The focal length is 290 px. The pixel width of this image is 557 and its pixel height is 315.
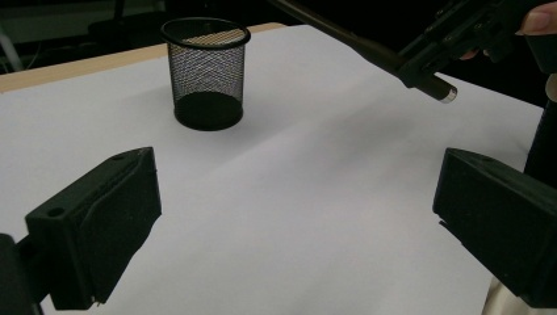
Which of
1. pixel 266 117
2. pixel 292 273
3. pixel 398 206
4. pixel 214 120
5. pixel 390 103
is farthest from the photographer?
pixel 390 103

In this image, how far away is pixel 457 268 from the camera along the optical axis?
9.02 inches

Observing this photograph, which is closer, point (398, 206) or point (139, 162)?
point (139, 162)

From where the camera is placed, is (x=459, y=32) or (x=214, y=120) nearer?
(x=459, y=32)

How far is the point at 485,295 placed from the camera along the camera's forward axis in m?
0.215

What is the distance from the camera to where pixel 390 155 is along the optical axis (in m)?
0.334

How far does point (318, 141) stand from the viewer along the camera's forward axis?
338 millimetres

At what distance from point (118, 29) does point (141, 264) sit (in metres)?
0.973

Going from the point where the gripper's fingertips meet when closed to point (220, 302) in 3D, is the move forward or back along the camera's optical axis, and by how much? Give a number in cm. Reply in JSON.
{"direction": "forward", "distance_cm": 7.5}

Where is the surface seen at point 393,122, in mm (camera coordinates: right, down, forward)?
(158, -48, 390)

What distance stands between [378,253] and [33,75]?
508 mm

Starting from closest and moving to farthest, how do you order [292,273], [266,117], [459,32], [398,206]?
[292,273], [459,32], [398,206], [266,117]

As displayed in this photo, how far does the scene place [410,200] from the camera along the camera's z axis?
282 mm

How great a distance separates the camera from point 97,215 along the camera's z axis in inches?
2.49

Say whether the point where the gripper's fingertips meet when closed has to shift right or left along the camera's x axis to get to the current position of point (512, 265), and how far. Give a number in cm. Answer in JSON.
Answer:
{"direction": "right", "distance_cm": 4.7}

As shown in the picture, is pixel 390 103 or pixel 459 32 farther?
pixel 390 103

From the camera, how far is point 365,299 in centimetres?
20.2

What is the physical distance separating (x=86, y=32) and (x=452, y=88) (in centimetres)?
170.2

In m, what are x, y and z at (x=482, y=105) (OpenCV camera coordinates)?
(0.338, -0.086, 0.468)

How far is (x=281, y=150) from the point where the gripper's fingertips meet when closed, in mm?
204

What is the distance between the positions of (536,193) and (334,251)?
176 millimetres

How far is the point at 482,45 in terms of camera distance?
0.750ft

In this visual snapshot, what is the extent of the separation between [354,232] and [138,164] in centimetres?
20.4

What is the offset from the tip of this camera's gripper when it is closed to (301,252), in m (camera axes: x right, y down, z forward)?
(0.009, 0.067, 0.110)

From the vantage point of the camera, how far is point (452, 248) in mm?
243

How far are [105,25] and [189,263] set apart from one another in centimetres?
121.0

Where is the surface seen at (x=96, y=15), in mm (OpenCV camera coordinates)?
(-897, -705, 1396)
